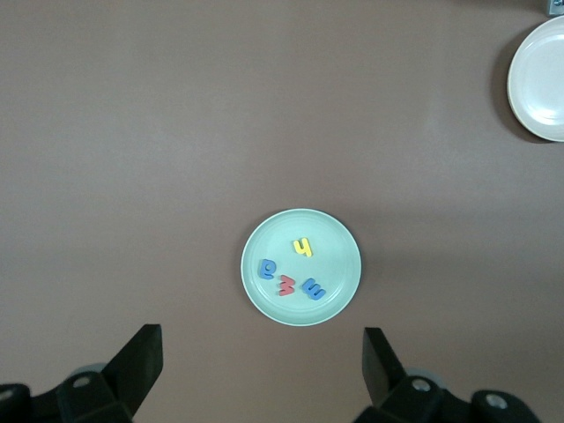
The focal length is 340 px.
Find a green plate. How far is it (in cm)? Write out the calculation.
Location: (333, 266)
Endpoints: (241, 267), (360, 267)
Apparent size = 360 - 241 = 119 px
True size ~ 19.9 cm
Depth = focal length * true size / apparent size = 340 * 19.9 / 119 = 56.9 cm
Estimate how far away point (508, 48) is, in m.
0.570
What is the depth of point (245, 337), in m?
0.603
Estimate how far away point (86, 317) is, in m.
0.591
